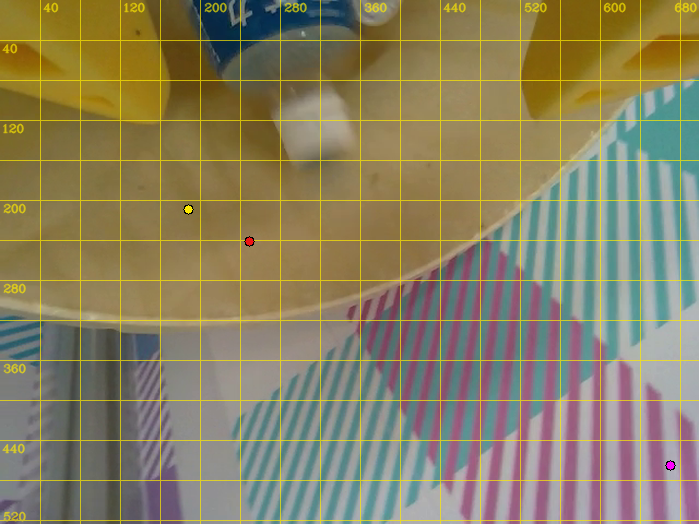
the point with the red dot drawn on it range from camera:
160 mm
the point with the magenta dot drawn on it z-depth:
145 mm
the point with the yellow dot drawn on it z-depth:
164 mm
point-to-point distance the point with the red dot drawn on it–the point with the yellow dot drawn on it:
28 mm
